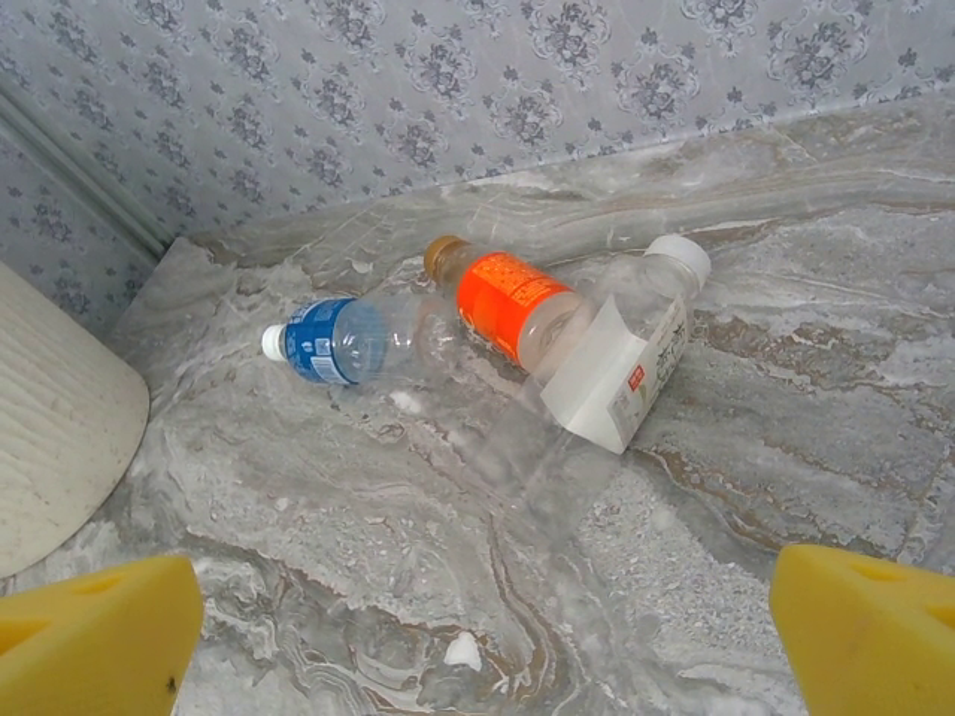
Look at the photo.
If the orange-label bottle near column 502, row 290 were exchanged with the white-capped bottle near column 349, row 342, would the orange-label bottle near column 502, row 290 have to travel leftward in the camera's view?
(a) yes (b) no
a
Nudge the white-capped bottle near column 349, row 342 a little leftward in the picture: are the orange-label bottle near column 502, row 290 and the white-capped bottle near column 349, row 342 then further apart or closer together?
(a) closer together (b) further apart
b
